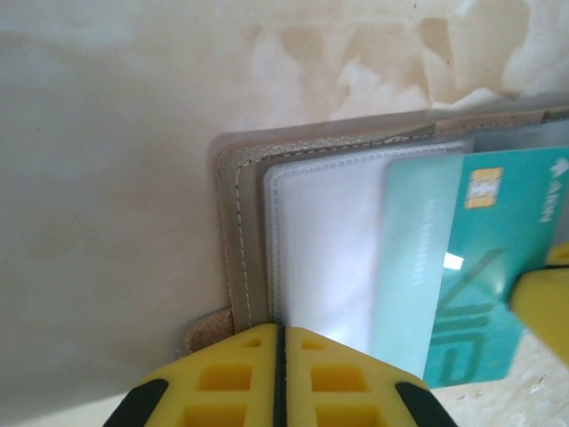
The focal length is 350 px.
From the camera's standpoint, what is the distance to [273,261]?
8.3cm

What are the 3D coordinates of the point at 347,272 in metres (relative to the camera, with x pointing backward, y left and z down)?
(-0.091, -0.018, 0.015)

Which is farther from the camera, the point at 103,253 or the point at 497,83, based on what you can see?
the point at 497,83

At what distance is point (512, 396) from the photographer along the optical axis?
19.8 cm

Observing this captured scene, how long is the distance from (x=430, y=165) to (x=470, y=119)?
0.026 m

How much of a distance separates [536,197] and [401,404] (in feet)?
0.238

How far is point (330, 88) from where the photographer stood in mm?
78

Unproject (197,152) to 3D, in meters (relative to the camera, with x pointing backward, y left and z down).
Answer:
(-0.072, 0.017, -0.013)

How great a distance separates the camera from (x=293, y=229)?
0.081 metres

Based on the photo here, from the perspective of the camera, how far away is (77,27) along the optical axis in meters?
0.056

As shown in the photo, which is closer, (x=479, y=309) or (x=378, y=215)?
(x=378, y=215)

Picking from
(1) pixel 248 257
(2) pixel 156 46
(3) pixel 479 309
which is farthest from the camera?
(3) pixel 479 309

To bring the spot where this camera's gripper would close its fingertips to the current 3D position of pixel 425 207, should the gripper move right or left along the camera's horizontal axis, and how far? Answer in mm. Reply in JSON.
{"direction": "right", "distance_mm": 38}

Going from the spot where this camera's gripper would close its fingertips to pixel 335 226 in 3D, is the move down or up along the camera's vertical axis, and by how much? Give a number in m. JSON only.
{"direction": "up", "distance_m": 0.032}

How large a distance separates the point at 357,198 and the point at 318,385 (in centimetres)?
4.2

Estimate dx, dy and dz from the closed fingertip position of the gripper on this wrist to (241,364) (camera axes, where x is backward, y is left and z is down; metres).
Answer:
(0.023, 0.008, -0.004)

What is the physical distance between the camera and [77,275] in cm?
7.1

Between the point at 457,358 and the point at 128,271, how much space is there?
10.9 cm

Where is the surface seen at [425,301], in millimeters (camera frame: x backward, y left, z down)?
(-104, -44, 25)

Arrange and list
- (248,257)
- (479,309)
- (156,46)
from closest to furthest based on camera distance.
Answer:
(156,46) → (248,257) → (479,309)

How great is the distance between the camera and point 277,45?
70 mm

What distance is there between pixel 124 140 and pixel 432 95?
0.250ft

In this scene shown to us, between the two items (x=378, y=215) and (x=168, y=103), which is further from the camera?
(x=378, y=215)

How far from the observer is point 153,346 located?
0.277 feet

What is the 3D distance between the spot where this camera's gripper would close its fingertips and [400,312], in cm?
3.7

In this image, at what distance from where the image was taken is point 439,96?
92mm

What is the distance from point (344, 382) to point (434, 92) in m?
0.075
